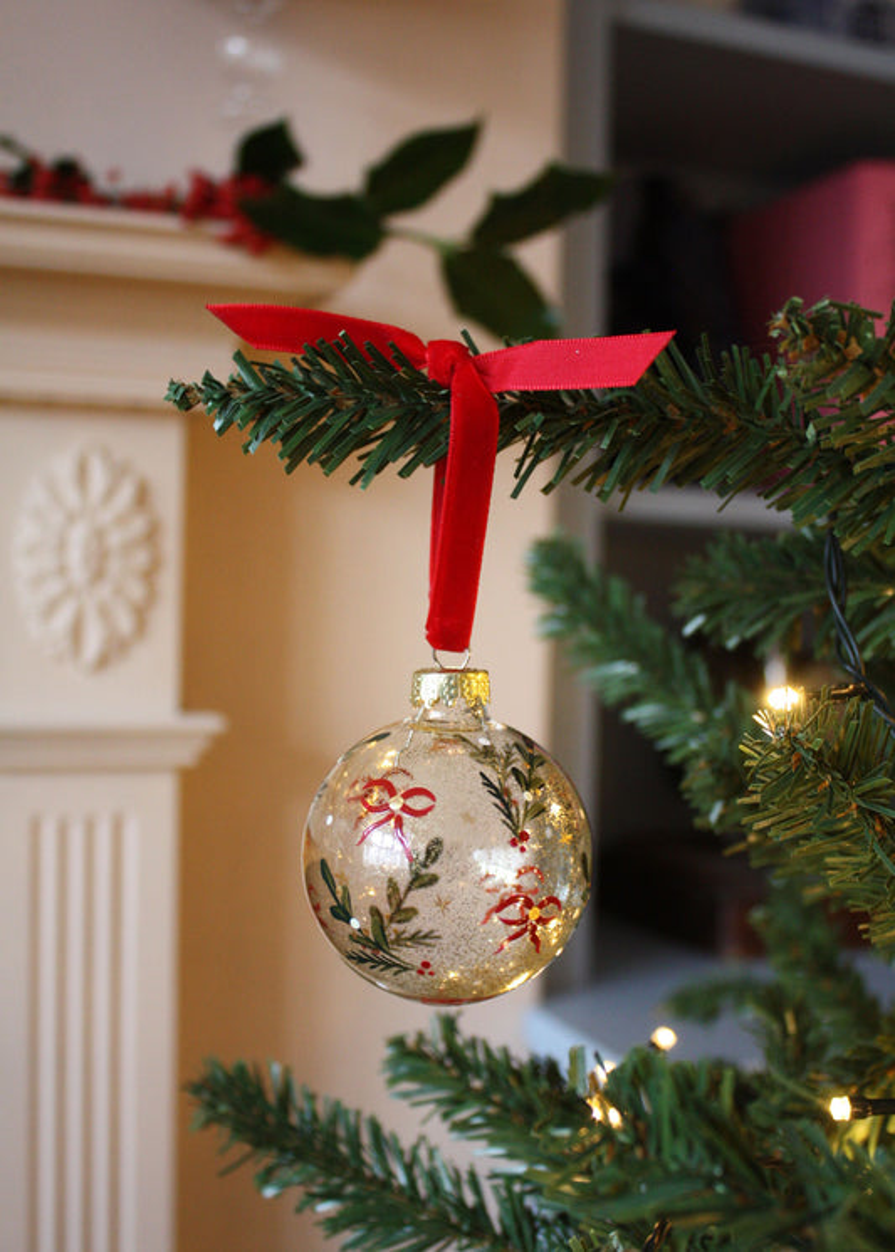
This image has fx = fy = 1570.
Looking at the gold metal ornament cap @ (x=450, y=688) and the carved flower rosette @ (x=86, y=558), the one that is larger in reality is the carved flower rosette.
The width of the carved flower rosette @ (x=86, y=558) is 76 mm.
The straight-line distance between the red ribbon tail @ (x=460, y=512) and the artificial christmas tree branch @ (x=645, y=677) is 242 mm.
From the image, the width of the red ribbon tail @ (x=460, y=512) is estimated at 13 mm.
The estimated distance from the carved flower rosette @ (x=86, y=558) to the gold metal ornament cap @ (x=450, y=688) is 454 mm.
